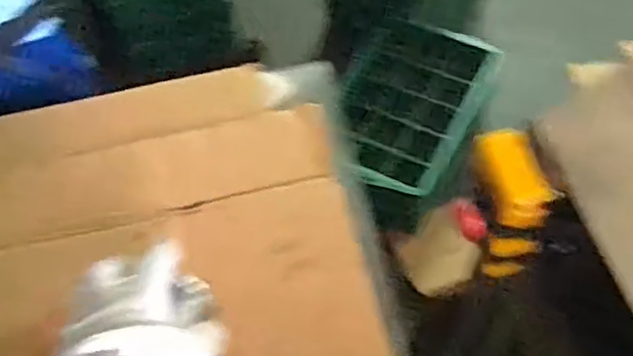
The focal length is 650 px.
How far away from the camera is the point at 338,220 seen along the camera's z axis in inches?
25.81

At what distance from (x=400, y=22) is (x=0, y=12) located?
1.093 metres

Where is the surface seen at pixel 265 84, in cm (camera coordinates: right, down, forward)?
(-6.1, -11.1, 77.5)

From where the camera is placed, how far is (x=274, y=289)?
61.8 centimetres

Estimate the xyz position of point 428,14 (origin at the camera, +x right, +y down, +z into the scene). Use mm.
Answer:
(293, -428, 1710)

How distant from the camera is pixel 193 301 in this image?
1.702 feet

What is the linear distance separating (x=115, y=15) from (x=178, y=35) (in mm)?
165

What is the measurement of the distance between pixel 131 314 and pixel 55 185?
304 millimetres

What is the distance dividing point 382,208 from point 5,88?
819mm

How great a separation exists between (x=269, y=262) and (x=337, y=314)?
0.290ft

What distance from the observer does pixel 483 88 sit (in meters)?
1.606

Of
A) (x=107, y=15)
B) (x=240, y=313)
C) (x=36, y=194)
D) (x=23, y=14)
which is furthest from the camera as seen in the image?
(x=107, y=15)

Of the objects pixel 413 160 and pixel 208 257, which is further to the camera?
pixel 413 160

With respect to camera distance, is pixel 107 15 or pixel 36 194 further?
pixel 107 15

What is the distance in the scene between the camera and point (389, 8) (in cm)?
165.0

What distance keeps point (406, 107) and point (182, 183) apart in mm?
969

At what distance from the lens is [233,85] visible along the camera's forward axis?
30.63 inches

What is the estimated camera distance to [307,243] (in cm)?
64.9

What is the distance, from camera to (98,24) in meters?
1.583

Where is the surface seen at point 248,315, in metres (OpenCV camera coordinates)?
(-0.062, 0.126, 0.600)

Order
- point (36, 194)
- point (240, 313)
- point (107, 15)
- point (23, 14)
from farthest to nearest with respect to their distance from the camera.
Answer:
point (107, 15)
point (23, 14)
point (36, 194)
point (240, 313)

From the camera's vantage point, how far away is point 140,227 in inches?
25.70

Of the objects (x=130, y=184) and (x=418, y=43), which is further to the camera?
(x=418, y=43)
